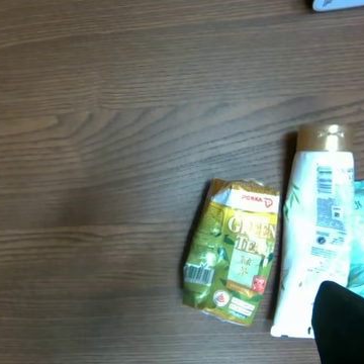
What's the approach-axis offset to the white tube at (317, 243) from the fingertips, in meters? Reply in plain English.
Looking down the gripper's axis, the fingertips are behind the white tube at (317, 243) by 0.182 m.
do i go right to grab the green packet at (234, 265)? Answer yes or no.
yes
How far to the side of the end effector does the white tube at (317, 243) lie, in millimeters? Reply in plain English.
The arm's lateral step to align the jaws with the white tube at (317, 243) is 173 mm right.
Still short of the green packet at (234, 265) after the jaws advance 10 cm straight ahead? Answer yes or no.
yes
